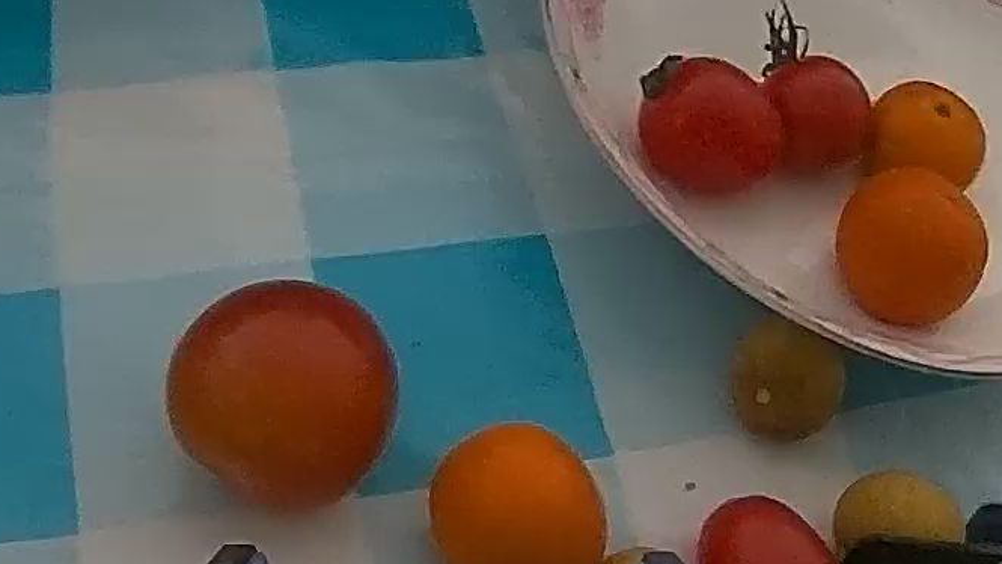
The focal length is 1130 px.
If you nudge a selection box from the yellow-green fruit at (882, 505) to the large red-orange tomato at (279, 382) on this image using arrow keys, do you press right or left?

Left.

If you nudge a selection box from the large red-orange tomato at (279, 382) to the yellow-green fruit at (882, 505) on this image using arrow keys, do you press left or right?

Right.

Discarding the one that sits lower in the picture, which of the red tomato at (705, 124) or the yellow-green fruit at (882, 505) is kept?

The red tomato.

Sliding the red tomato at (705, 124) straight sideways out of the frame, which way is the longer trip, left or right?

Left.

